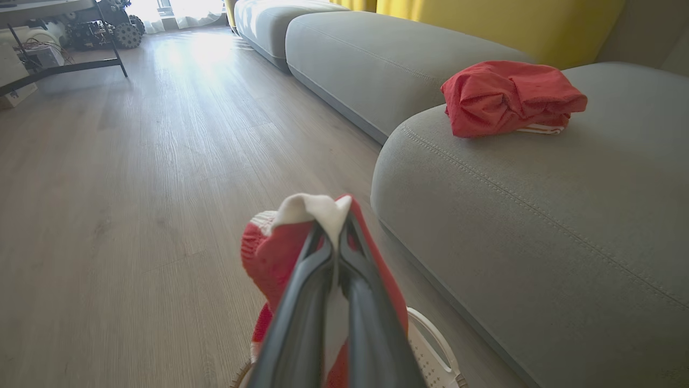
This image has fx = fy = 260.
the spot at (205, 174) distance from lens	948mm
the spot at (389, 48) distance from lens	901mm
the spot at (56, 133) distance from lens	1180mm
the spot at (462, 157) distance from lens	432mm
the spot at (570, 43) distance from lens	893mm
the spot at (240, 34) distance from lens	2333mm
